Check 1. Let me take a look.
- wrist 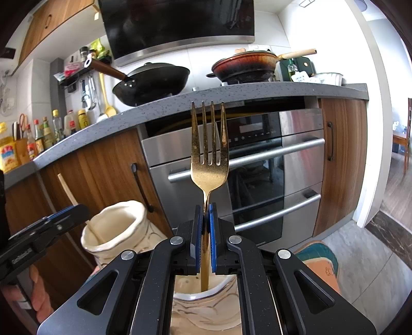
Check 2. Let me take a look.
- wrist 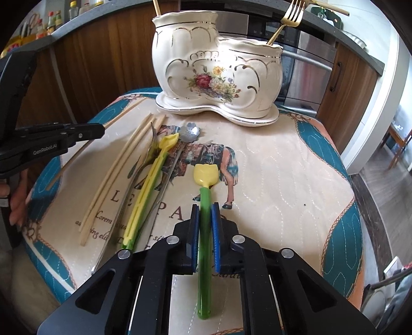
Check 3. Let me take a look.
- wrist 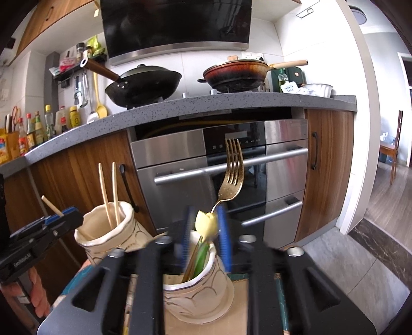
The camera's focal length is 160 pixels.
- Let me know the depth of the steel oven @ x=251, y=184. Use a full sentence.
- The distance from the camera to the steel oven @ x=251, y=184 is 0.506 m.
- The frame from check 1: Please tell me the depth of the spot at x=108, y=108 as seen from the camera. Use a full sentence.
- The spot at x=108, y=108 lies at roughly 0.790 m from the camera.
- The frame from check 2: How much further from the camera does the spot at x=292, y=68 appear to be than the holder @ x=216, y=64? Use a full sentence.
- Measured from the camera, the spot at x=292, y=68 sits behind the holder @ x=216, y=64 by 0.270 m.
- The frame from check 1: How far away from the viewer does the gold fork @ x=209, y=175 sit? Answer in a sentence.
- The camera's distance to the gold fork @ x=209, y=175 comes out to 0.138 m.
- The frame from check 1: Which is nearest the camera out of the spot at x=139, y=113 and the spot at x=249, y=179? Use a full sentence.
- Of the spot at x=139, y=113 and the spot at x=249, y=179, the lower depth value goes to the spot at x=139, y=113.
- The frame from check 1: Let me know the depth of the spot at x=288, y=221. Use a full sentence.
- The distance between the lens and the spot at x=288, y=221 is 0.533 m.
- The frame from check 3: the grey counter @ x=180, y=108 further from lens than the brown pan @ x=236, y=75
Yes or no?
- no
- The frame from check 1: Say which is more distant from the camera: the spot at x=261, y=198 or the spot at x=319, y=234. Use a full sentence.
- Between the spot at x=261, y=198 and the spot at x=319, y=234, the one lying at greater depth is the spot at x=319, y=234.
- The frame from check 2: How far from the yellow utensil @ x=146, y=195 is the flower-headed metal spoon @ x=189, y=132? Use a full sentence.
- In the real scene, the flower-headed metal spoon @ x=189, y=132 and the yellow utensil @ x=146, y=195 are separated by 0.098 m, point to point.
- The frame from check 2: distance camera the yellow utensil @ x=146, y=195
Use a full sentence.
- The camera is separated from the yellow utensil @ x=146, y=195 by 0.131 m.
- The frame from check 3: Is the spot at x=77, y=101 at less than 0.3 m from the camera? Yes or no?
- no
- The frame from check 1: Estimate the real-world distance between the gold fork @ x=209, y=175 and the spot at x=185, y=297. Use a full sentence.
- The direct distance between the gold fork @ x=209, y=175 and the spot at x=185, y=297 works out to 0.103 m.
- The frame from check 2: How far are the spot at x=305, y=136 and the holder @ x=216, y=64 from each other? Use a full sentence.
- From the spot at x=305, y=136 to the holder @ x=216, y=64 it is 0.160 m.
